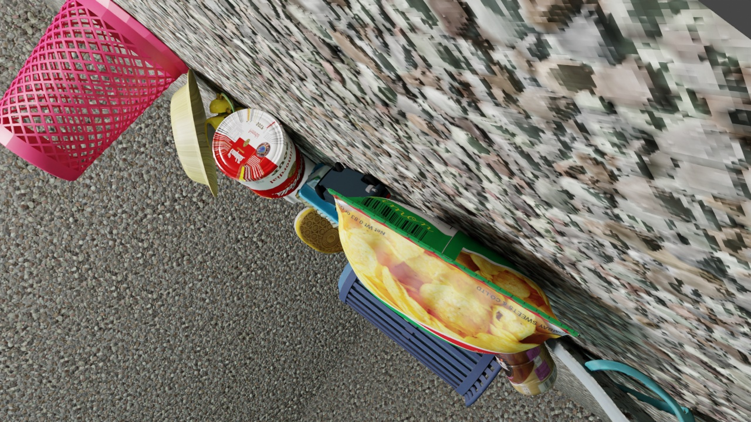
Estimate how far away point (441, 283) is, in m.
0.440
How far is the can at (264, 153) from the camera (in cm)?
67.2
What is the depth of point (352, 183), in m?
0.550
